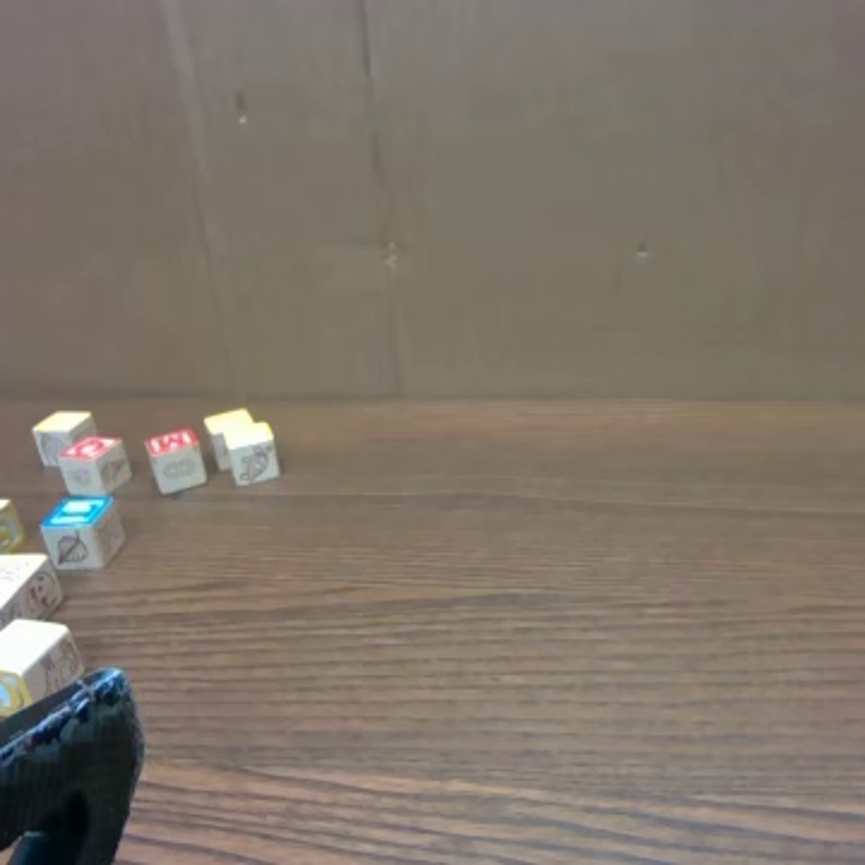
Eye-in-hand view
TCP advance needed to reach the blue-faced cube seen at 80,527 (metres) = 0.297
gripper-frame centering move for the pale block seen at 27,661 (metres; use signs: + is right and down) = -0.211, 0.160
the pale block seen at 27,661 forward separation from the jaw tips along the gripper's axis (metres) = 0.190
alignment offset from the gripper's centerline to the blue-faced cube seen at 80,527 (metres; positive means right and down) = -0.242, 0.158
